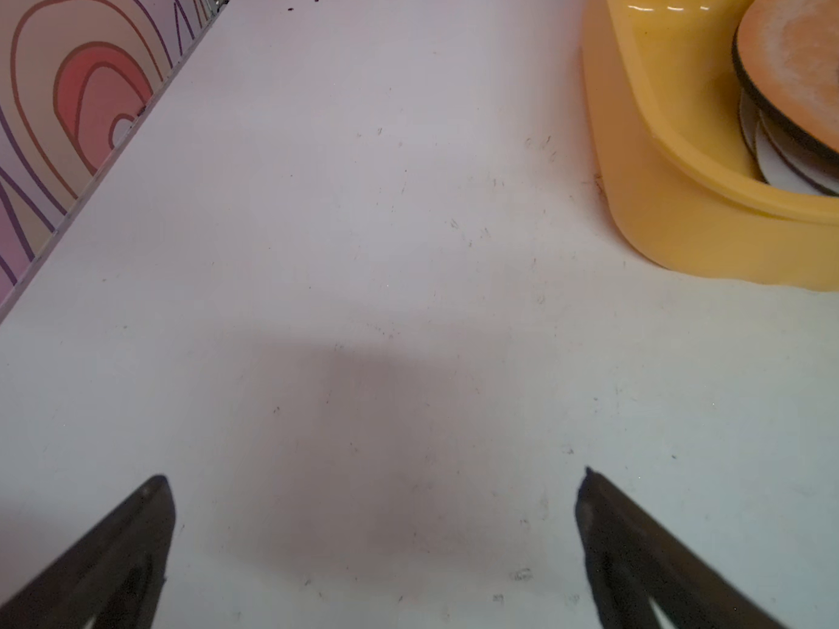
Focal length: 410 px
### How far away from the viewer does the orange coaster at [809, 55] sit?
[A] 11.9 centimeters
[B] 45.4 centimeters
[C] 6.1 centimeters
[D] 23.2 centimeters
D

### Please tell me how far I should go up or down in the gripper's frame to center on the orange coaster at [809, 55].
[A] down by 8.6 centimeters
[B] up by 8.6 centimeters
B

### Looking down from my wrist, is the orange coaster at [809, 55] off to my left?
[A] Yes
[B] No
B

